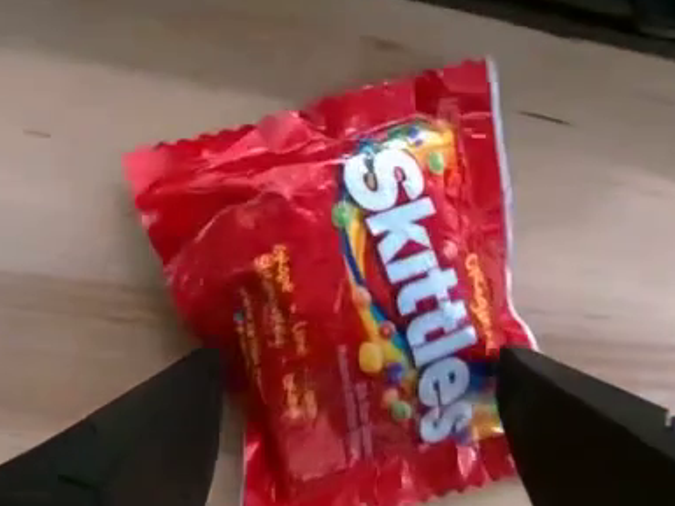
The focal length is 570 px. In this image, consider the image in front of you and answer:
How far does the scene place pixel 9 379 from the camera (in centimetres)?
10.6

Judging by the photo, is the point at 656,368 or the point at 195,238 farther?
the point at 656,368

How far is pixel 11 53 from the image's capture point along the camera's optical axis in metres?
0.104

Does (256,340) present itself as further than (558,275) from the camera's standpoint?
No

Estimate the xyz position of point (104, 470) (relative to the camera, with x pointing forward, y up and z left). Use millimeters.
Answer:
(60, -24, 25)

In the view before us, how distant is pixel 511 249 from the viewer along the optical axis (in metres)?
0.121

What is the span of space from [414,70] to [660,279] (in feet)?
0.235

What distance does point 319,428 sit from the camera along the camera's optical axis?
10.5cm

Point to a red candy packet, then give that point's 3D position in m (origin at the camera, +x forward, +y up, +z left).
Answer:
(339, 335), at (0.103, -0.015, 0.000)

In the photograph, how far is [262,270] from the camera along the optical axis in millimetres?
101

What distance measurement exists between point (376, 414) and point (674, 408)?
7.4 centimetres

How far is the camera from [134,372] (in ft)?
0.361

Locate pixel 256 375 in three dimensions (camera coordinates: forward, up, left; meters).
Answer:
(0.103, -0.022, 0.015)

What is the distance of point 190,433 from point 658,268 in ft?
0.349

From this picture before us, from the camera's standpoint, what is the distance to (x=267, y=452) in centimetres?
10.7

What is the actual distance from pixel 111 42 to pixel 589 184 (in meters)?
0.102

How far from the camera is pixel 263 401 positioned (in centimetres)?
10.3
